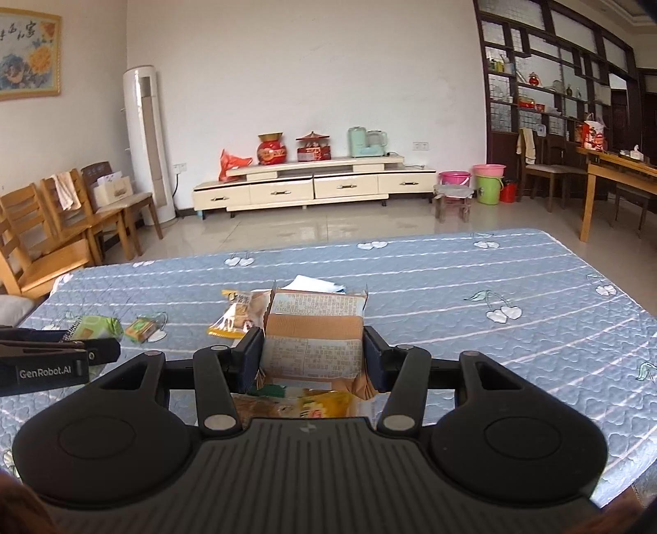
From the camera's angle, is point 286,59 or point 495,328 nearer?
point 495,328

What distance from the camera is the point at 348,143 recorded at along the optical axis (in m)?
2.599

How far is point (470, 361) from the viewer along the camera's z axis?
0.081m

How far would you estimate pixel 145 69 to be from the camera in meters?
2.173

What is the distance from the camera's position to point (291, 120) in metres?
2.568

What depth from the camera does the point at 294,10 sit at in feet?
6.779

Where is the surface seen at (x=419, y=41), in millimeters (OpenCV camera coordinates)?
(910, -2100, 2137)

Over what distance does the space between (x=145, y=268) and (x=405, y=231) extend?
69.69 inches

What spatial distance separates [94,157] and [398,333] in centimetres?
295.1

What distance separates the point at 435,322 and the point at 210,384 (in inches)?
15.22

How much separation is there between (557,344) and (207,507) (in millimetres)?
457

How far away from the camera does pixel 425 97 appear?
2375 millimetres

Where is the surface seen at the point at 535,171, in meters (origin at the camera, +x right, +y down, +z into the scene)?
(2.074, -0.956, 2.324)

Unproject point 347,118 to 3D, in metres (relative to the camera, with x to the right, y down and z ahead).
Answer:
(0.248, -1.373, 2.528)

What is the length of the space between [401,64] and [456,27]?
0.750m

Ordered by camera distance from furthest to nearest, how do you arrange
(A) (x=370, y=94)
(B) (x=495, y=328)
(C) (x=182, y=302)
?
(A) (x=370, y=94), (C) (x=182, y=302), (B) (x=495, y=328)

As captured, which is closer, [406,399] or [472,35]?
[406,399]

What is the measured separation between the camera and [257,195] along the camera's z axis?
2671 mm

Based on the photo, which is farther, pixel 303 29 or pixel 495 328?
pixel 303 29

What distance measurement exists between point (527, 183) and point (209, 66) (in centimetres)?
341.6

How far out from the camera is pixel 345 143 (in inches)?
103.62

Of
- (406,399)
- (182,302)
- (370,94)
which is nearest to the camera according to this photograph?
(406,399)

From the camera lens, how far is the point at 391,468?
4.6 cm
